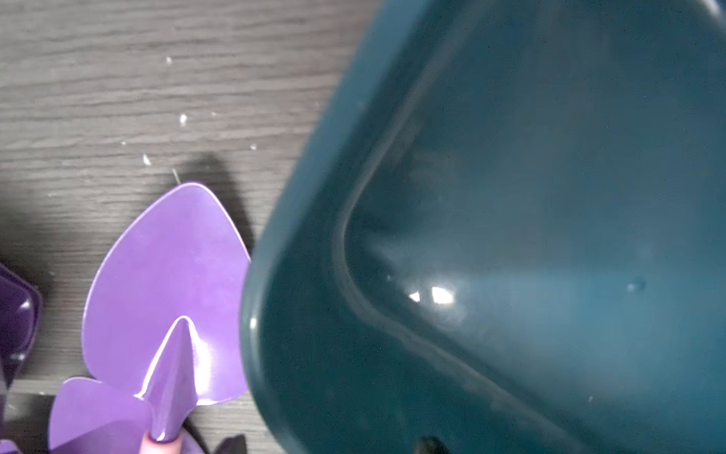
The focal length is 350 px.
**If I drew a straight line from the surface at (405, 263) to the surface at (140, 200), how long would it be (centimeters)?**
10.4 cm

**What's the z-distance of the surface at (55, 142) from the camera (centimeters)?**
12.3 cm

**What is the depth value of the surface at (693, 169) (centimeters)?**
12.1 cm

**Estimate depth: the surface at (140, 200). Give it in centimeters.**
12.9 cm

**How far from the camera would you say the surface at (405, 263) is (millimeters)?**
129 mm

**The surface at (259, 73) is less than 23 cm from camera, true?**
yes

